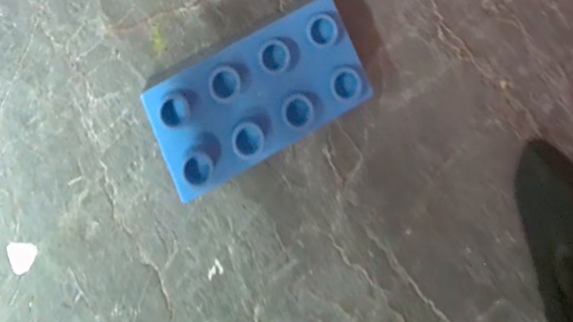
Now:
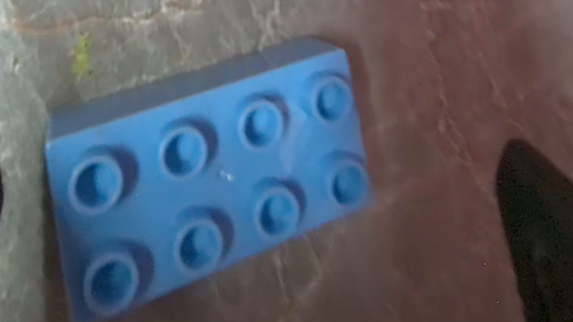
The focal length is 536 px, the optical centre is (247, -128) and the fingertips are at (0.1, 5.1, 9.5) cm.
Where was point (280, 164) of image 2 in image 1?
[294, 80]
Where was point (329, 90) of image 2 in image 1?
[320, 24]
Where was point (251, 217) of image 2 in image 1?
[281, 117]
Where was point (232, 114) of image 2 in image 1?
[253, 53]
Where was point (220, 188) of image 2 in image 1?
[255, 101]
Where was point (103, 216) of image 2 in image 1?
[182, 133]
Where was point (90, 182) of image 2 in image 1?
[171, 114]
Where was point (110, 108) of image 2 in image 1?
[178, 67]
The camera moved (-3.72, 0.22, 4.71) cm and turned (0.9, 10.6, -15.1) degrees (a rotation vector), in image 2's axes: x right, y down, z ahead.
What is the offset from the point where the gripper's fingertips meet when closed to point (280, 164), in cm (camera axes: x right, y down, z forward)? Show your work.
Same point in image 1: (294, 80)
Lens distortion: small
With the camera's turn undone = (294, 80) rotated by (-0.9, -10.6, 15.1) degrees = (138, 84)
Parallax in x = 138 - 280 = -142 px
Pixels from centre = 138 - 247 = -109 px
Depth = (focal length * move right - pixels from centre * move ahead) / parallax = (536 * (-3.72) - (-109) * 4.71) / (-142) = (-1993.92 - (-513.39)) / (-142) = -1480.53 / (-142) = 10.4 cm
Right of the camera ≈ 0.6 cm
Down from the camera ≈ 5.3 cm
From the fingertips = (right, down, depth) - fingertips = (0.6, 5.3, 10.4) - (0.1, 5.1, 9.5) = (0.5, 0.2, 0.9) cm
Between the fingers? maybe
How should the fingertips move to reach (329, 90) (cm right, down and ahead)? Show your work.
Same point in image 1: (320, 24)
Lens distortion: small
With the camera's turn undone = (320, 24) rotated by (-0.9, -10.6, 15.1) degrees = (178, 34)
Parallax in x = 178 - 329 = -151 px
Pixels from centre = 178 - 247 = -69 px
Depth = (focal length * move right - pixels from centre * move ahead) / parallax = (536 * (-3.72) - (-69) * 4.71) / (-151) = (-1993.92 - (-324.99)) / (-151) = -1668.93 / (-151) = 11.1 cm
Right of the camera ≈ 1.7 cm
Down from the camera ≈ 4.2 cm
From the fingertips = (right, down, depth) - fingertips = (1.7, 4.2, 11.1) - (0.1, 5.1, 9.5) = (1.6, -0.9, 1.6) cm
Between the fingers? no
